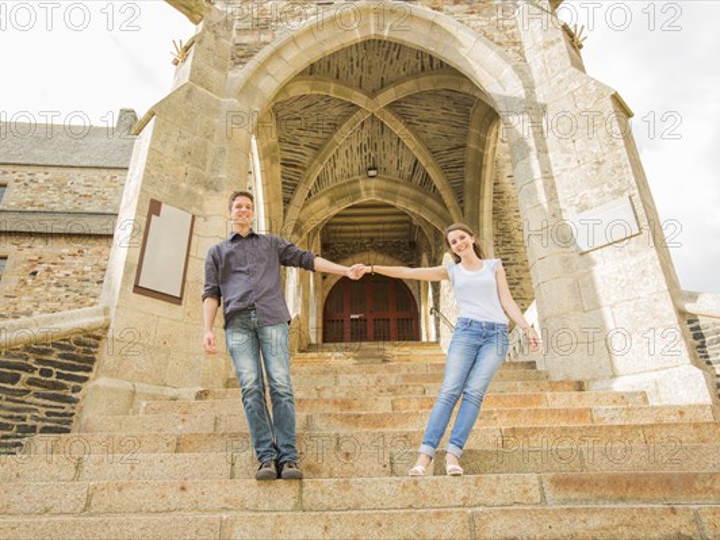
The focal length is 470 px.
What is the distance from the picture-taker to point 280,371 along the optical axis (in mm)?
2339

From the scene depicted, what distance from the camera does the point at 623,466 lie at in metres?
2.50

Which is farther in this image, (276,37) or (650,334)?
(276,37)

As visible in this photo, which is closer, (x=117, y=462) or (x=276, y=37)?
(x=117, y=462)

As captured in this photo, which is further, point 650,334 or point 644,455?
point 650,334

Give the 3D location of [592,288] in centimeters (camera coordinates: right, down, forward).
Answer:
(247, 20, 505)

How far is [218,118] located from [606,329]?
5.27 metres

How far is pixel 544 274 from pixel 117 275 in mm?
4613

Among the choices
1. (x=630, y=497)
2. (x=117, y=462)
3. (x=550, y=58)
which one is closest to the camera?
(x=630, y=497)

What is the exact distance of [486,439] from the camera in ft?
9.39

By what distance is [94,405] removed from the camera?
405 cm

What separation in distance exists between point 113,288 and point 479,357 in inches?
156

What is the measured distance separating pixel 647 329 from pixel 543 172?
7.26ft

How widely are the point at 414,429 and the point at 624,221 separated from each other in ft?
11.4

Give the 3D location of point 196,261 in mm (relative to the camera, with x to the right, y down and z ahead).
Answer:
(-1830, -90, 5307)

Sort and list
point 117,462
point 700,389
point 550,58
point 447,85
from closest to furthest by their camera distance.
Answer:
point 117,462, point 700,389, point 550,58, point 447,85

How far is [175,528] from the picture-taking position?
193cm

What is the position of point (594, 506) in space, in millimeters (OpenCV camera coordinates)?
(969, 978, 1957)

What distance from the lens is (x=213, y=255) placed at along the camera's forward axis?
2.57 meters

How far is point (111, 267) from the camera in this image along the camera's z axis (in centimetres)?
505

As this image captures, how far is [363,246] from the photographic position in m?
16.0

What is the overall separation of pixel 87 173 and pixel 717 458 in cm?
1807

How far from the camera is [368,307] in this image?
16.1m
